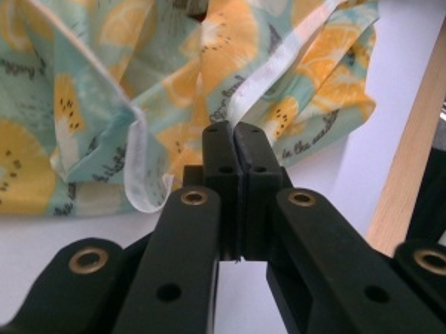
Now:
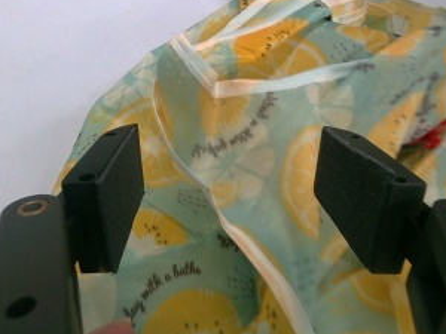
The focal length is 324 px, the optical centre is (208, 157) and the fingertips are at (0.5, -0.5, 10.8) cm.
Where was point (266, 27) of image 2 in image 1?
out of view
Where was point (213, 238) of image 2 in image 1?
out of view
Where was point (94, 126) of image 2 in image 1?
out of view
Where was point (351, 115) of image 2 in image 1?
out of view
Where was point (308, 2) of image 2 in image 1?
out of view
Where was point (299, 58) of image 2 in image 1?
out of view
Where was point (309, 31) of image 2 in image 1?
out of view
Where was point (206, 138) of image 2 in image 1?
out of view
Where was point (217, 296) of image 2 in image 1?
[4, 123]
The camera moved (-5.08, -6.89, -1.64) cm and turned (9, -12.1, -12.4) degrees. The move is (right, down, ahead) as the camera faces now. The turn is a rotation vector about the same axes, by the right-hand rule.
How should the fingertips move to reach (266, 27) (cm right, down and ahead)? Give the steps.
Same point in image 1: out of view, so can't triangulate
Depth by eye: about 16.8 cm
Right of the camera = (x - centre x) * depth / focal length = (266 - 208) * 16.8 / 324 = 3.0 cm
Down from the camera = (y - centre y) * depth / focal length = (27 - 157) * 16.8 / 324 = -6.7 cm
Offset = (right, down, depth) - fingertips = (3.0, -6.7, 16.8) - (0.5, -0.5, 10.8) = (2.5, -6.2, 6.0) cm
Between the fingers? no
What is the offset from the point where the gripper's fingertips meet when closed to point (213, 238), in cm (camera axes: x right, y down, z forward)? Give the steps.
Same point in image 1: out of view, so can't triangulate
Depth by eye: about 15.1 cm
Right of the camera = (x - centre x) * depth / focal length = (213 - 208) * 15.1 / 324 = 0.2 cm
Down from the camera = (y - centre y) * depth / focal length = (238 - 157) * 15.1 / 324 = 3.8 cm
Offset = (right, down, depth) - fingertips = (0.2, 3.8, 15.1) - (0.5, -0.5, 10.8) = (-0.3, 4.3, 4.3) cm
Between the fingers? no
